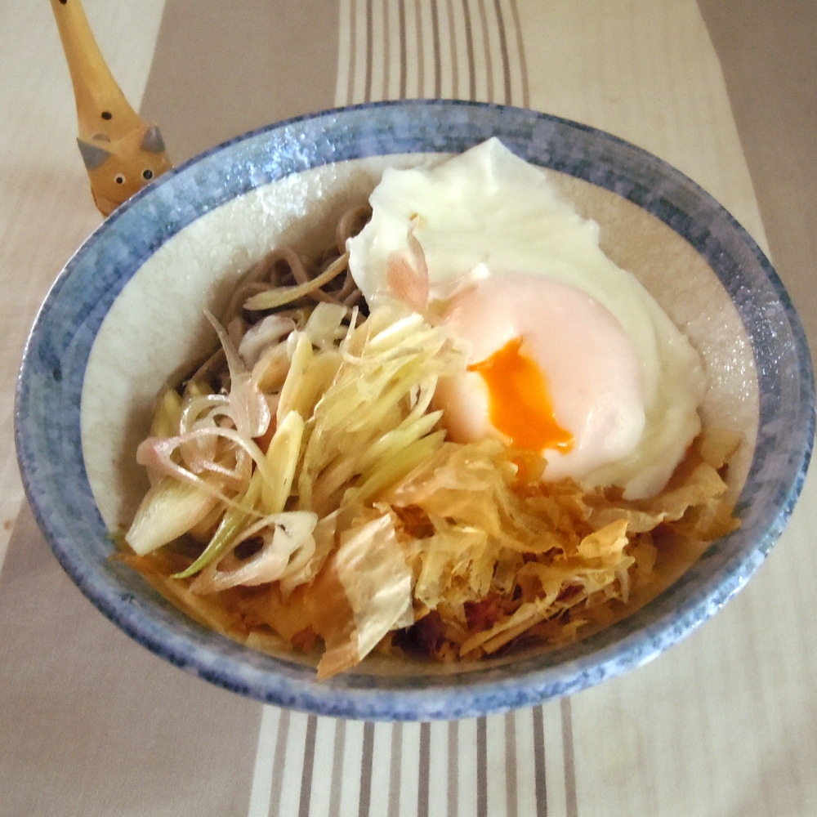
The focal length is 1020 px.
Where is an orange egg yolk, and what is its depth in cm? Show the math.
Pixel: (521, 400)
Edge pixels: (494, 352), (548, 448)
Size in pixels = sqrt((548 - 494)^2 + (448 - 352)^2) = 110 px
Actual size: about 2.4 cm
Distance from the camera = focal length * actual size / size in pixels = 1020 * 2.4 / 110 = 22.3 cm
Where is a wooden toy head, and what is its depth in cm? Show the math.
Pixel: (122, 164)
Edge pixels: (91, 186), (162, 139)
Size in pixels = sqrt((162 - 91)^2 + (186 - 139)^2) = 85 px
Actual size: about 2.0 cm
Distance from the camera = focal length * actual size / size in pixels = 1020 * 2.0 / 85 = 24.0 cm
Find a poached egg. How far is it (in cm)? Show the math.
Pixel: (534, 319)
Edge pixels: (397, 170), (671, 471)
Size in pixels = sqrt((671 - 397)^2 + (471 - 170)^2) = 407 px
Actual size: about 9.1 cm
Distance from the camera = focal length * actual size / size in pixels = 1020 * 9.1 / 407 = 22.8 cm
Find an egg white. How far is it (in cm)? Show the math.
Pixel: (539, 244)
Edge pixels: (390, 168), (698, 428)
Size in pixels = sqrt((698 - 390)^2 + (428 - 168)^2) = 403 px
Actual size: about 9.4 cm
Distance from the camera = focal length * actual size / size in pixels = 1020 * 9.4 / 403 = 23.8 cm
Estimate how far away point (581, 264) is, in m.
0.24
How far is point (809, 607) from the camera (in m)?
0.21
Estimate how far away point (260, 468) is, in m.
0.20
